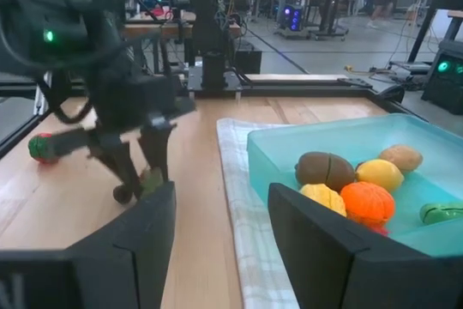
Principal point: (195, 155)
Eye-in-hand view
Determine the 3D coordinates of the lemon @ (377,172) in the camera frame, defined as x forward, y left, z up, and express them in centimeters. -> (32.5, -21.7, -2.4)
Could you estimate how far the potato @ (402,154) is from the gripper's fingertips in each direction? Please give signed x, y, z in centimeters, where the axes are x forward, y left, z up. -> (24.9, -26.1, 1.4)
